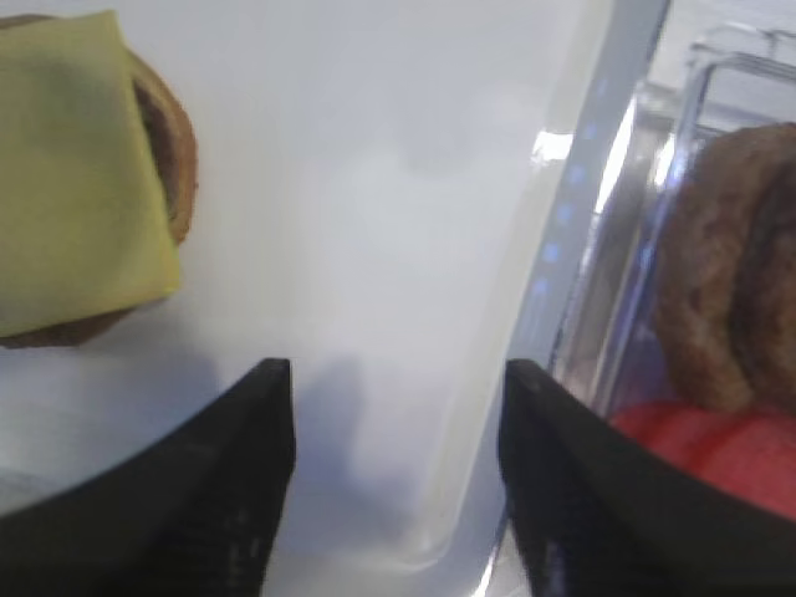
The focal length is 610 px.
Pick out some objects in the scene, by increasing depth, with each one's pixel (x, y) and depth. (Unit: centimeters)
- yellow cheese slice: [83, 218], 17.0 cm
- brown burger patty: [724, 314], 17.2 cm
- brown burger patty: [168, 128], 18.2 cm
- red tomato: [750, 457], 19.8 cm
- white plastic tray: [365, 218], 21.5 cm
- clear plastic container: [608, 355], 22.2 cm

